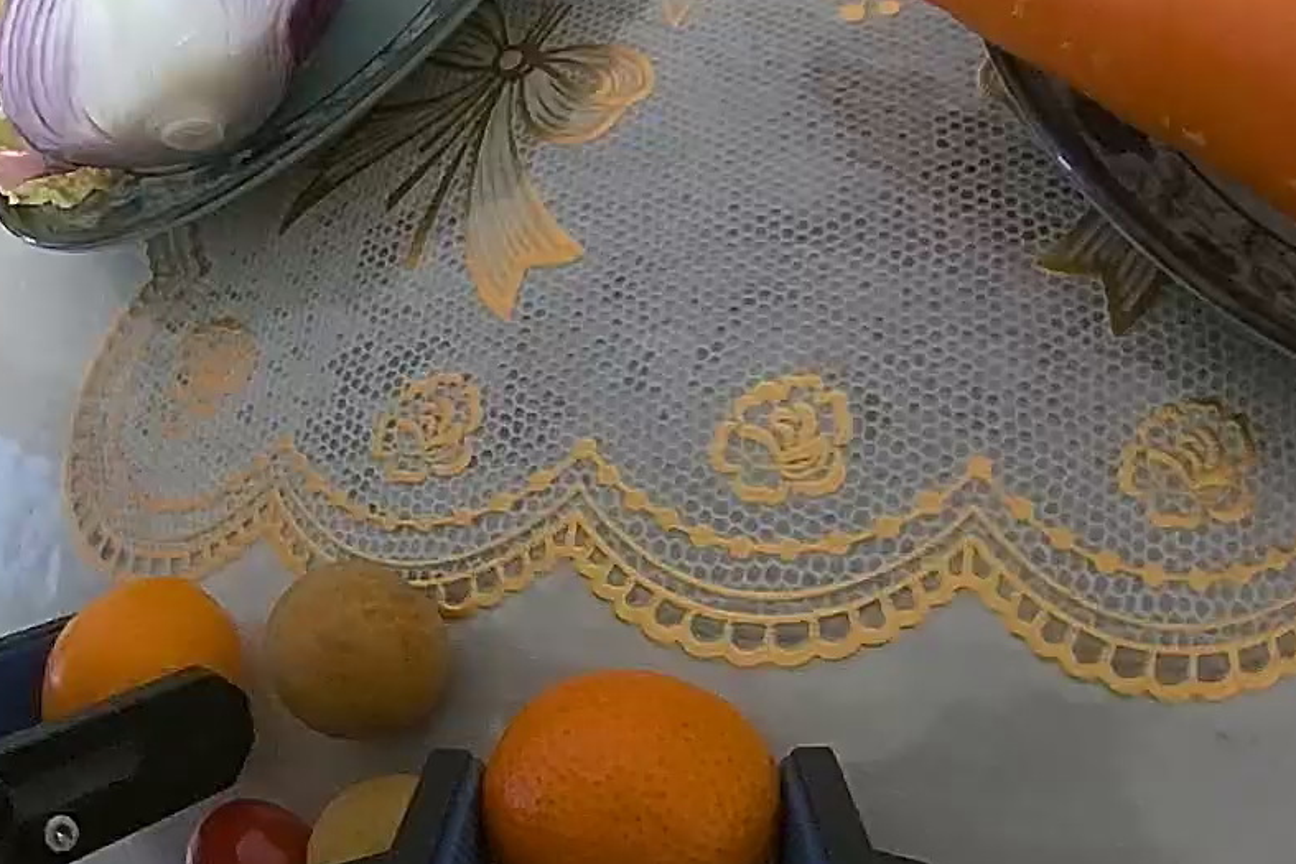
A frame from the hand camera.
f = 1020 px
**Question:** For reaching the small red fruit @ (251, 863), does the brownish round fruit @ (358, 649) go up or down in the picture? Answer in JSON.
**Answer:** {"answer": "down"}

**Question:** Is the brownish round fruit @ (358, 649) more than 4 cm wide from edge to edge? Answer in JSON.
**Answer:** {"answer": false}

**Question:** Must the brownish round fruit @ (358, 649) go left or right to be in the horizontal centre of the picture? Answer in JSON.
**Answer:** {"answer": "right"}

